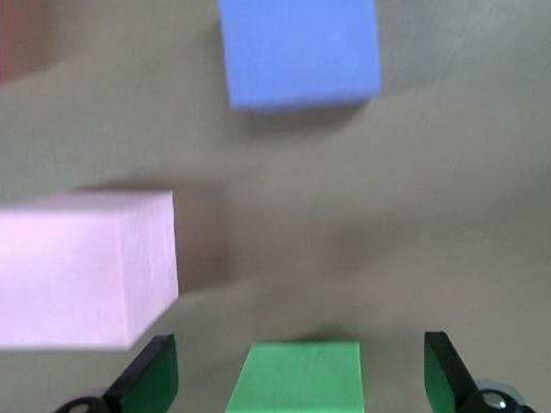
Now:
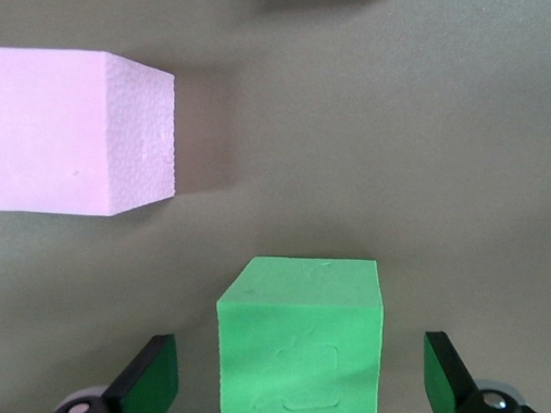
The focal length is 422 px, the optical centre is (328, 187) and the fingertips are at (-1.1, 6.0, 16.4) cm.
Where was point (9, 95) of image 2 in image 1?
[36, 253]
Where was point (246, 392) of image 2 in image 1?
out of view
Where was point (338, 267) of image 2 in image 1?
[326, 355]
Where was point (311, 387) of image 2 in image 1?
out of view
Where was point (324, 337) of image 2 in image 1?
out of view
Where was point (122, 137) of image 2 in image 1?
[134, 274]
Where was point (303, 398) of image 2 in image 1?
out of view
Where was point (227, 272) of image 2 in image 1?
[229, 358]
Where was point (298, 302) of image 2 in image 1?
[292, 407]
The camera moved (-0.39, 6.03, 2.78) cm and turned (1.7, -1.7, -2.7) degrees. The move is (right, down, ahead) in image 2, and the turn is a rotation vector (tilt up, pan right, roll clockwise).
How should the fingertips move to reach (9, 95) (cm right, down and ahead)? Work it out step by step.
In image 1: (36, 253)
Lens distortion: small
Without the rotation = (36, 253) rotated by (-1.7, 1.7, 2.7) degrees = (50, 251)
Parallax in y = 251 − 95 = 156 px
Pixels from centre = 251 − 187 = 64 px
Depth = (focal length × move down − pixels from centre × move ahead) ÷ parallax = (422 × 6.03 − 64 × 2.78) ÷ 156 = (2544.66 − 177.92) ÷ 156 = 2366.74 ÷ 156 = 15.2 cm
Right of the camera ≈ -11.7 cm
Down from the camera ≈ -3.4 cm
From the fingertips = (right, down, depth) − fingertips = (-11.7, -3.4, 15.2) − (-1.1, 6.0, 16.4) = (-10.6, -9.4, -1.2) cm
Would closing now pinch that exact spot? no
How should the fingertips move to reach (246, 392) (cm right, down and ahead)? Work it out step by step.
In image 1: out of view, so can't triangulate
Depth ≈ 15.8 cm
Right of the camera = (x − centre x) × depth ÷ focal length = (246 − 328) × 15.8 ÷ 422 = -3.1 cm
Down from the camera = (y − centre y) × depth ÷ focal length = (392 − 187) × 15.8 ÷ 422 = 7.7 cm
From the fingertips = (right, down, depth) − fingertips = (-3.1, 7.7, 15.8) − (-1.1, 6.0, 16.4) = (-2.0, 1.7, -0.6) cm
Would closing now pinch that exact spot? maybe
